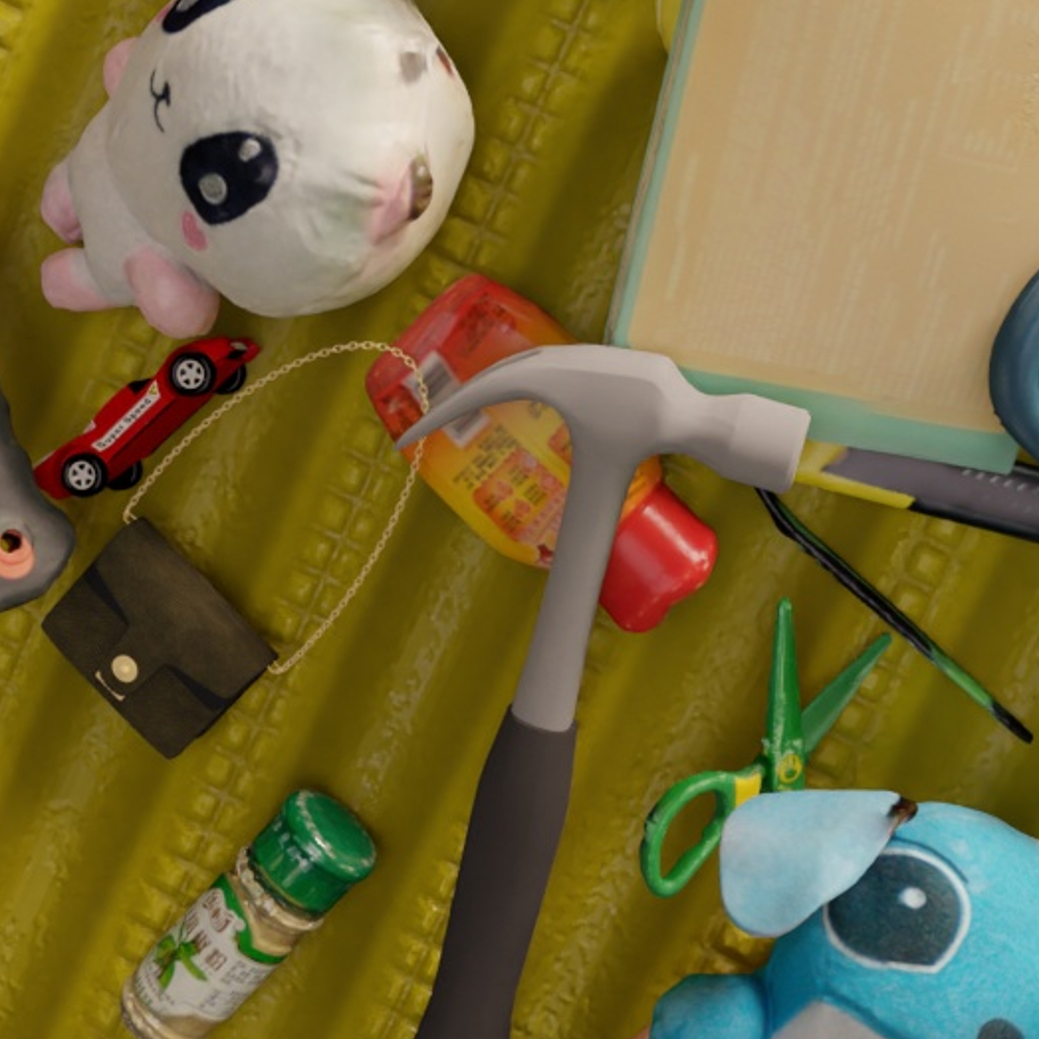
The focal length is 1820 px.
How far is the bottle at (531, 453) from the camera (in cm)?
63.6
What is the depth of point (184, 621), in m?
0.630
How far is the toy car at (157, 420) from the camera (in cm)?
66.0
